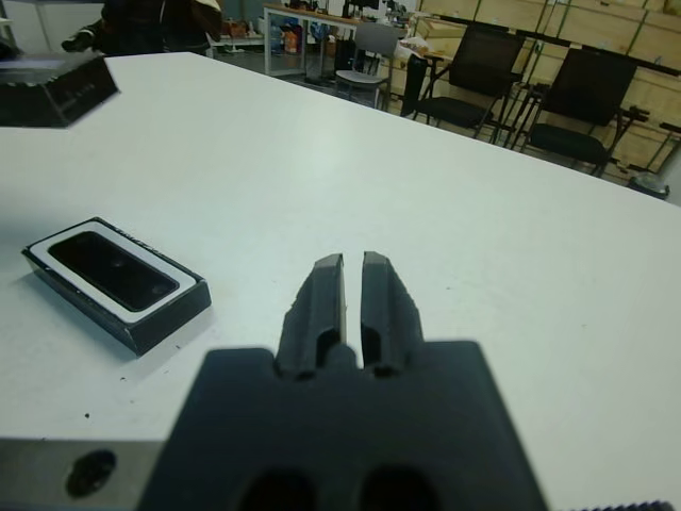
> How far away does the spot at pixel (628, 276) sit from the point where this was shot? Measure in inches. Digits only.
11.5
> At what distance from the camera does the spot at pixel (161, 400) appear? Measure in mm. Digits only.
155
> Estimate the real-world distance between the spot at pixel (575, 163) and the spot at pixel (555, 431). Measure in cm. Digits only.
246.2
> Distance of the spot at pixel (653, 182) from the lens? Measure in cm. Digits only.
186.4
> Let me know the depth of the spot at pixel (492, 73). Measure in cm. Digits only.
200.6
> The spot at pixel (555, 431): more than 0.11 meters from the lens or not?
yep
